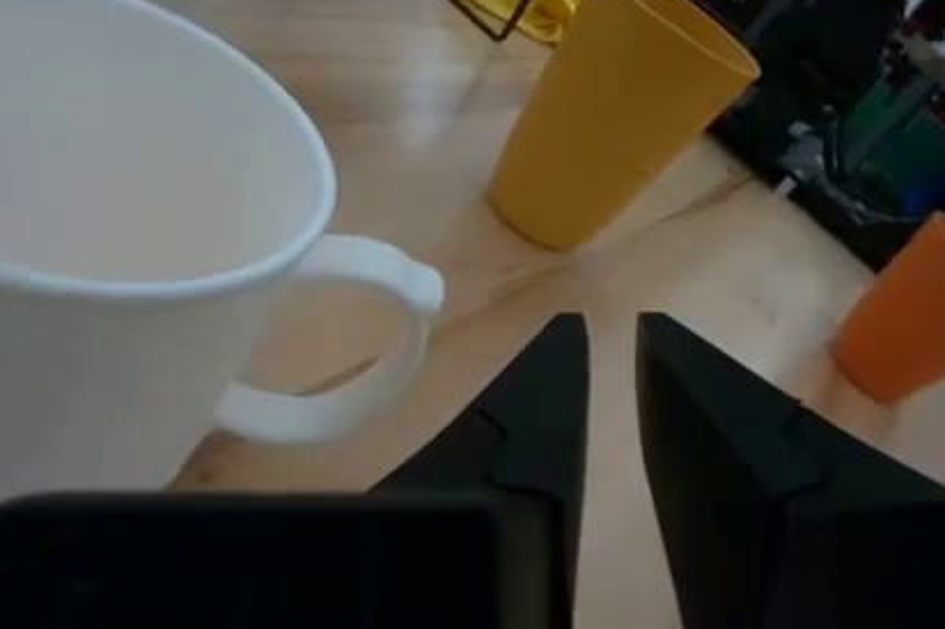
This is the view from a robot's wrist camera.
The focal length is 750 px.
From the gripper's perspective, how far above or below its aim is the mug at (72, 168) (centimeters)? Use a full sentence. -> The vertical component of the mug at (72, 168)'s offset from the gripper axis, in the wrist image, is 1.2 cm up.
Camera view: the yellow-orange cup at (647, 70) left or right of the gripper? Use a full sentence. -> To center on the yellow-orange cup at (647, 70), the arm must translate right.
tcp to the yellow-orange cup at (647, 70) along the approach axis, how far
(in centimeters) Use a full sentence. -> In the gripper's forward direction, the gap from the tips to the yellow-orange cup at (647, 70) measures 20.5 cm.
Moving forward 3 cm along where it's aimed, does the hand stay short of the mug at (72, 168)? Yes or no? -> Yes.
